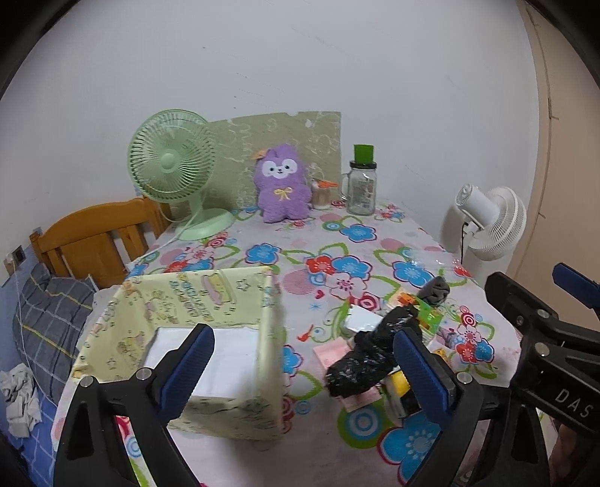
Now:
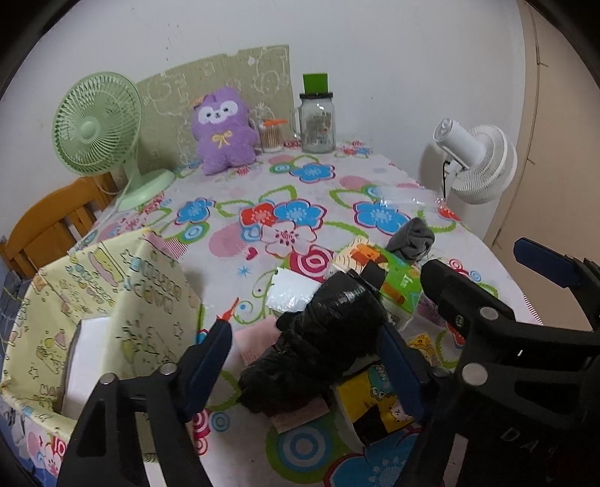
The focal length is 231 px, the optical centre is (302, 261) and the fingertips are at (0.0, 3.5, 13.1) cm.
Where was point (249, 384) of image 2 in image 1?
[335, 377]
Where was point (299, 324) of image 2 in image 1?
[371, 337]
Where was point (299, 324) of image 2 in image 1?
[372, 337]
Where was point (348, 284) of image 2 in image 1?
[404, 313]
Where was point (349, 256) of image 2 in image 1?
[396, 300]
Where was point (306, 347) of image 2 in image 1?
[378, 351]
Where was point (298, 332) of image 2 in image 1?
[372, 342]
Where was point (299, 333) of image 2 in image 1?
[373, 343]
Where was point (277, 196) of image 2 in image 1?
[332, 251]
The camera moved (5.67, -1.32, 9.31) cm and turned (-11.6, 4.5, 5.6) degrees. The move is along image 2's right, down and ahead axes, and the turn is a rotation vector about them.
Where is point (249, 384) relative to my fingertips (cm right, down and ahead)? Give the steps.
In image 1: (335, 377)
Lens distortion: too large to triangulate
Depth ~ 12.1 cm
Right of the camera ~ -3.1 cm
Down from the camera ~ 7.3 cm
Offset = (right, down, depth) - fingertips = (-3.1, 7.3, 12.1) - (0.0, 3.5, 13.1) = (-3.1, 3.8, -1.0) cm
If I closed now, would that point be between the fingertips? no
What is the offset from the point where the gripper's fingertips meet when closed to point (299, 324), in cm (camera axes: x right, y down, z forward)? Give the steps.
In image 1: (371, 337)
Lens distortion: too large to triangulate
Depth ~ 12.9 cm
Right of the camera = (x - centre x) * depth / focal length = (299 - 302) * 12.9 / 231 = -0.2 cm
Down from the camera = (y - centre y) * depth / focal length = (324 - 261) * 12.9 / 231 = 3.5 cm
Offset = (right, down, depth) - fingertips = (-0.2, 3.5, 12.9) - (0.0, 3.5, 13.1) = (-0.2, 0.0, -0.2) cm
If I closed now, would that point be between the fingertips? yes
